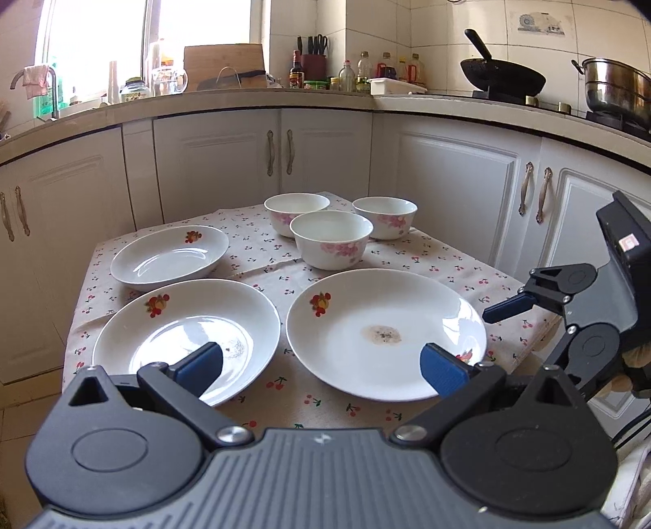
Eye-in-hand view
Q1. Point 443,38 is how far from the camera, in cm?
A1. Around 103.6cm.

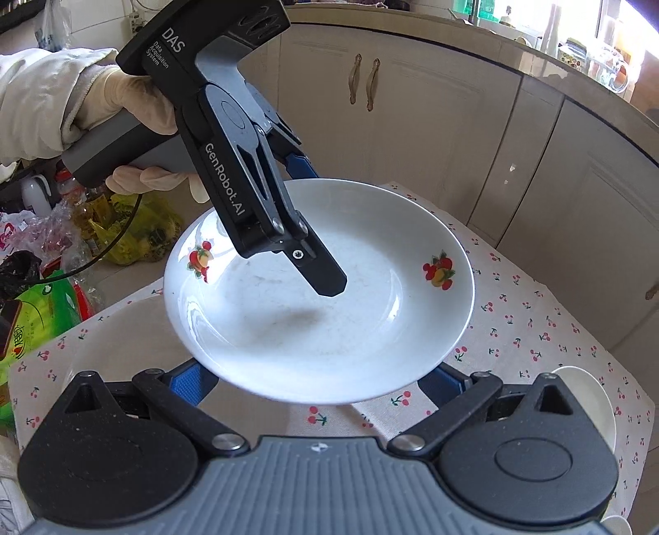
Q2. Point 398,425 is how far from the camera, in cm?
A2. Around 21.1cm.

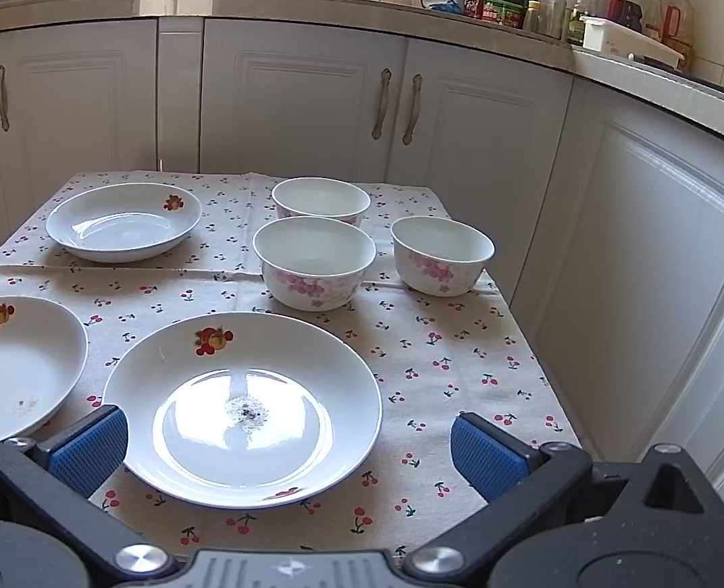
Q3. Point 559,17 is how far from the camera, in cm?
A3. Around 103.3cm.

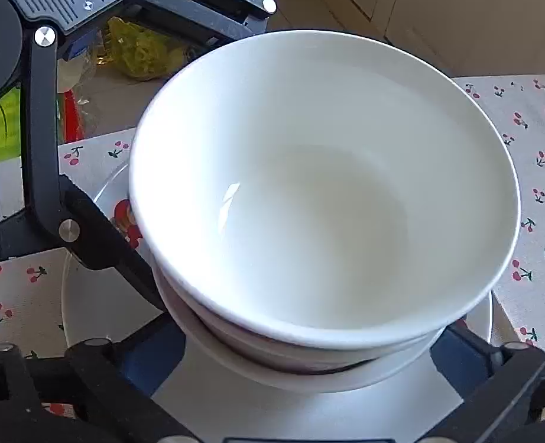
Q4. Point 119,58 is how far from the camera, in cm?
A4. Around 102.4cm.

